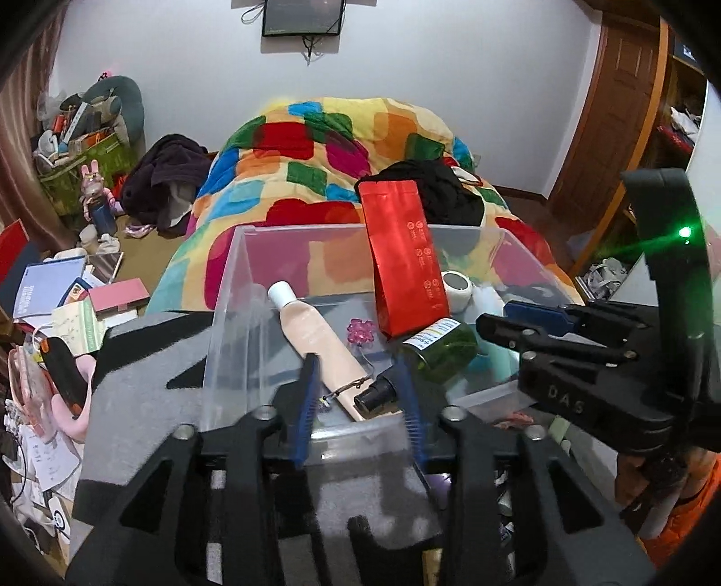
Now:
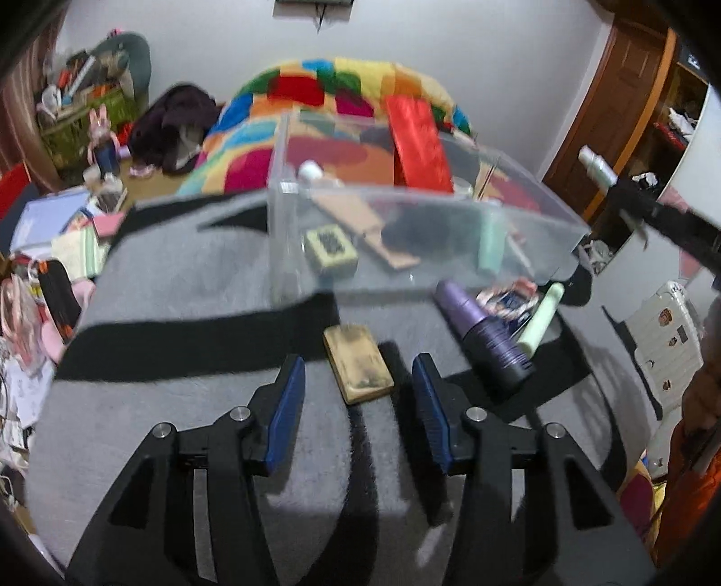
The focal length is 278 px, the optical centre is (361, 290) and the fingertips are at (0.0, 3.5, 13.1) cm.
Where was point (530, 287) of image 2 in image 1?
[525, 420]
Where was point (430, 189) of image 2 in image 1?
[416, 313]
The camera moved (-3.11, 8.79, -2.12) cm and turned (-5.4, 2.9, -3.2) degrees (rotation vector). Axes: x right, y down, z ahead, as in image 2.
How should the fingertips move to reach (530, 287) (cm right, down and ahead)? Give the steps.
Same point in image 1: (525, 420)
Lens distortion: too large to triangulate
Depth by eye ≈ 19.7 cm
Right of the camera ≈ 13.9 cm
Down from the camera ≈ -0.3 cm
Offset = (right, down, depth) - fingertips = (13.9, -0.3, 19.7) - (0.0, 3.5, 13.1) = (13.9, -3.8, 6.6) cm
Would the fingertips close on that exact spot? no
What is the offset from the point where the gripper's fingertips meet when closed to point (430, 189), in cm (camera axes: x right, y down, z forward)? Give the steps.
Same point in image 1: (416, 313)
Lens distortion: too large to triangulate
Depth by eye ≈ 23.2 cm
Right of the camera ≈ 6.2 cm
Down from the camera ≈ -9.1 cm
Offset = (right, down, depth) - fingertips = (6.2, -9.1, 23.2) - (0.0, 3.5, 13.1) = (6.2, -12.6, 10.1) cm
Would the fingertips close on that exact spot? no
